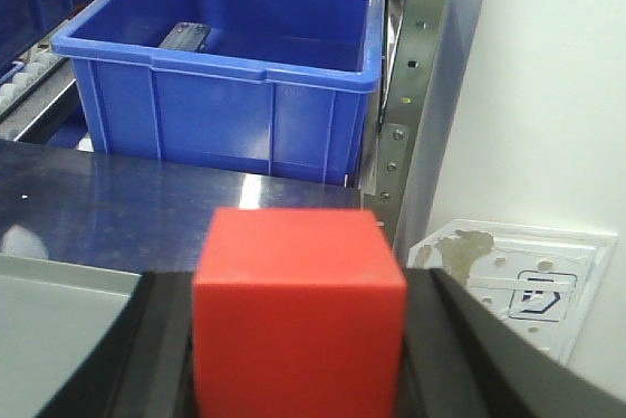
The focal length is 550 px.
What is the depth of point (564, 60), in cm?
75.2
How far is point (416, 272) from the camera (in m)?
0.107
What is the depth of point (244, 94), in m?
0.599
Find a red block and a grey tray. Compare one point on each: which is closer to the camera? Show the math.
Red block: pixel (299, 288), depth ~ 8.2 cm
Grey tray: pixel (19, 321), depth ~ 42.6 cm
Compare the depths: 8.2 < 42.6
Answer: red block
